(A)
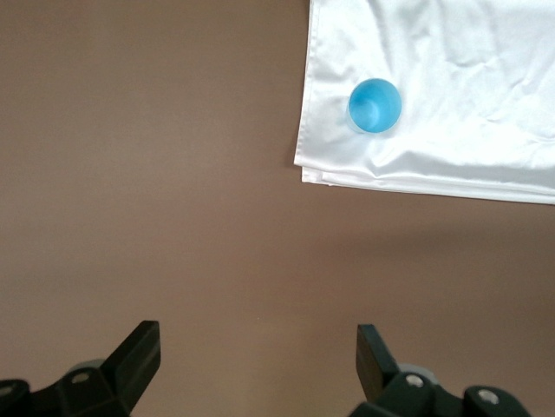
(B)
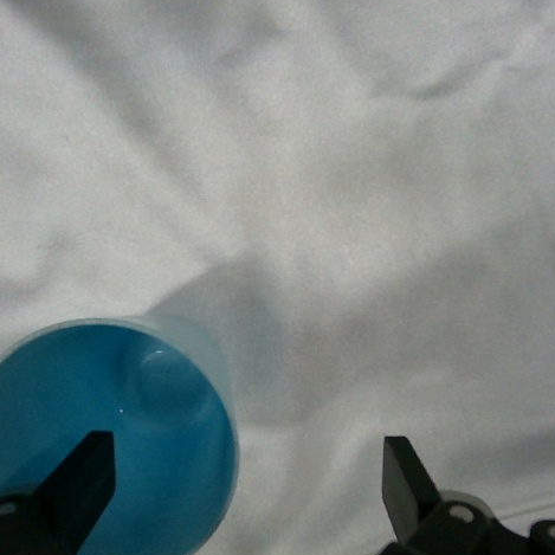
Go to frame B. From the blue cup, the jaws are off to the right as seen in the photo.
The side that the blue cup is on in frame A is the right.
